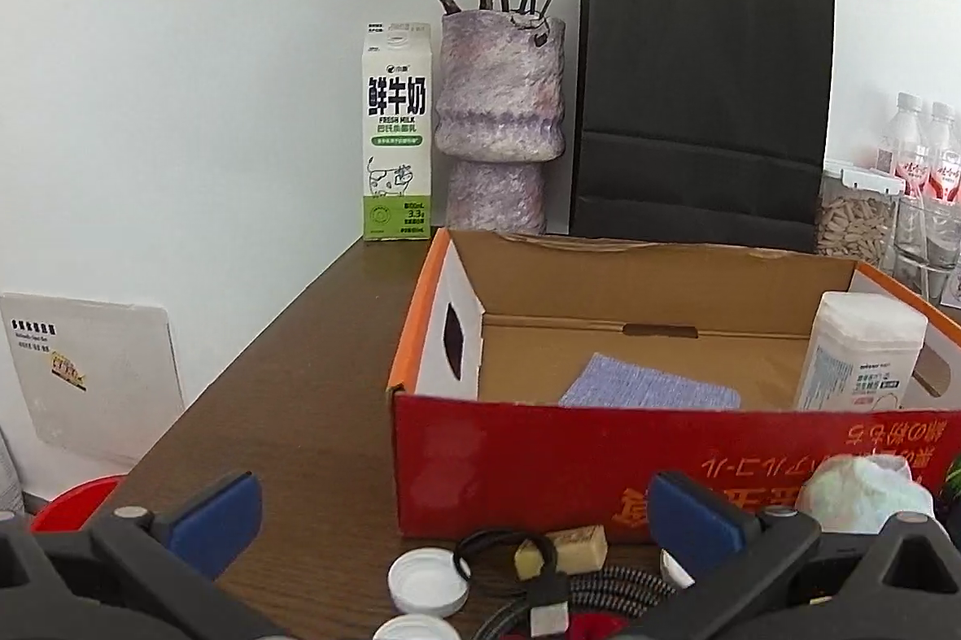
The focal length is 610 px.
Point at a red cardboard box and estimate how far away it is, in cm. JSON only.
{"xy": [508, 319], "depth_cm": 43.6}
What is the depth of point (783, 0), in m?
0.465
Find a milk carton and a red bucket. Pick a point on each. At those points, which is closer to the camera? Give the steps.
Milk carton: at (395, 58), depth ≈ 56.8 cm
Red bucket: at (69, 510), depth ≈ 83.9 cm
Depths: 56.8 < 83.9
Answer: milk carton
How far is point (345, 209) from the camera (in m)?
0.742
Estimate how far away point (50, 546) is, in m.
0.078
